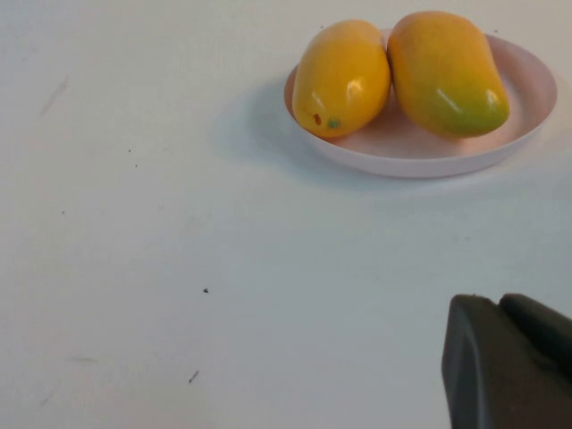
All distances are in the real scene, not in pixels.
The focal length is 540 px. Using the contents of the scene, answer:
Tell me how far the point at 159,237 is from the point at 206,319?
72 millimetres

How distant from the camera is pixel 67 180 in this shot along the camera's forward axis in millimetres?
369

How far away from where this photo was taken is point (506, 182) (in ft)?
1.069

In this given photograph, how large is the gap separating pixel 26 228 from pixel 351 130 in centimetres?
21.0

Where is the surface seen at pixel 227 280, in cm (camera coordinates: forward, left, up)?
(28.7, 2.9, -2.8)

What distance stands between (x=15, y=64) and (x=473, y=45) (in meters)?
0.414

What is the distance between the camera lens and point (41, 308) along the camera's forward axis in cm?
28.5

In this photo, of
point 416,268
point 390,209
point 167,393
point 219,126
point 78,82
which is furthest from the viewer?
point 78,82

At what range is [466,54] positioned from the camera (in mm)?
323

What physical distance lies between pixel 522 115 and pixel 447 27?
82 mm

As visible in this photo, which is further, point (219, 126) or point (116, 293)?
point (219, 126)

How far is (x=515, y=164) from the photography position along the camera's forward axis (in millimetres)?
338

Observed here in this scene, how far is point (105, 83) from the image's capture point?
47.2 cm

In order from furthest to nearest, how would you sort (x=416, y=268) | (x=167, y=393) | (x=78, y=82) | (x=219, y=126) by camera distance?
(x=78, y=82) > (x=219, y=126) > (x=416, y=268) > (x=167, y=393)

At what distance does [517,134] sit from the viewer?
355 mm

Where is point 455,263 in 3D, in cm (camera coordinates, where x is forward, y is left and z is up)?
(28.2, -8.9, -1.9)

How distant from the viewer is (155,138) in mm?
399

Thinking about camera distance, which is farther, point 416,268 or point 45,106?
point 45,106

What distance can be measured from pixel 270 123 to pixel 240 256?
0.452 feet

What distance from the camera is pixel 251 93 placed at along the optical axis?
0.437 meters

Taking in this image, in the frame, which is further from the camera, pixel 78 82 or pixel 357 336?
pixel 78 82

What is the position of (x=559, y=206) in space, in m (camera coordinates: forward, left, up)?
(0.307, -0.155, 0.011)

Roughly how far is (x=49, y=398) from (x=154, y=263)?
0.285ft
